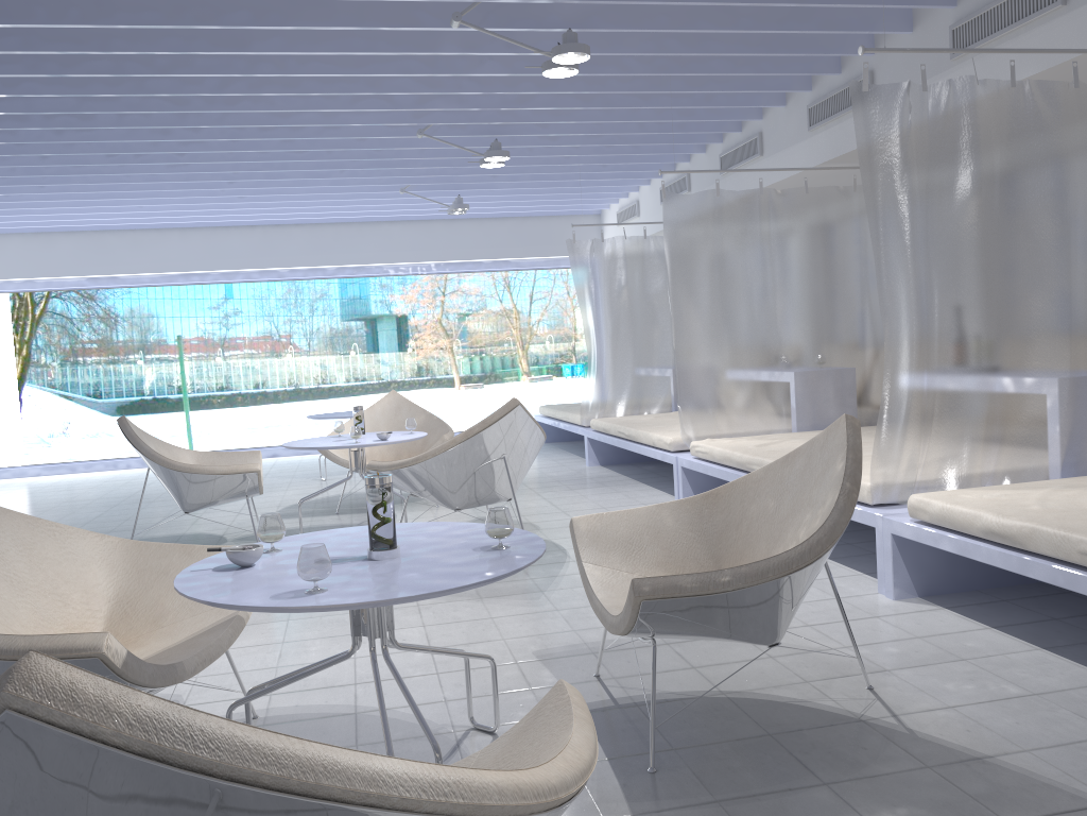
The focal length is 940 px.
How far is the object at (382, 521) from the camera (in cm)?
213.4
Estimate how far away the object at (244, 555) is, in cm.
212.6
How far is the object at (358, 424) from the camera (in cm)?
545.4
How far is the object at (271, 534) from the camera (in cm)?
227.9
